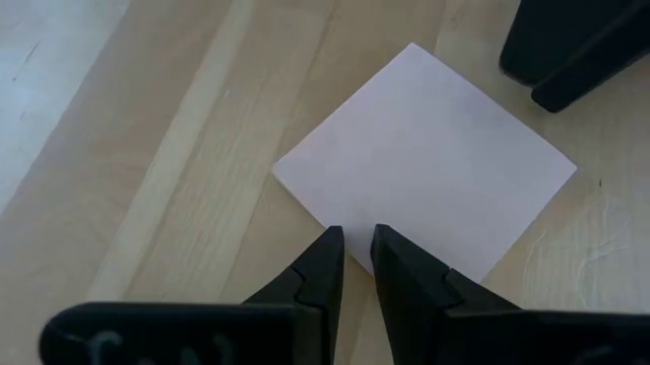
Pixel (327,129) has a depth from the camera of 5 inches.
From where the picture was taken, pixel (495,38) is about 5 inches away.
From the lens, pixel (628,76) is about 5 inches away.
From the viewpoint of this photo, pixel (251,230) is 4 inches away.
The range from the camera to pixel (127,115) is 5 inches.
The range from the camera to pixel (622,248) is 4 inches.
